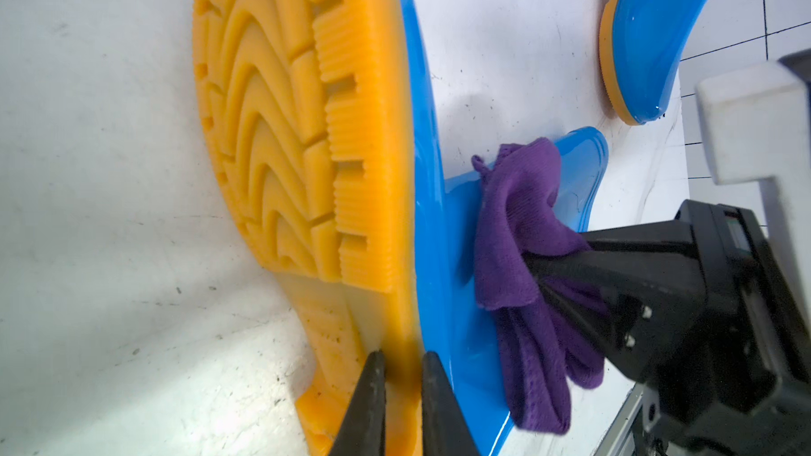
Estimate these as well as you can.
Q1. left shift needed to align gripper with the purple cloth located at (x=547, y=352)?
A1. no

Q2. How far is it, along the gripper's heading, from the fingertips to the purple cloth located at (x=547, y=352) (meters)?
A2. 0.037

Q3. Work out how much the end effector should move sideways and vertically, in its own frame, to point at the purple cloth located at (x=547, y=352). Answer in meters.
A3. right: 0.077 and down: 0.045

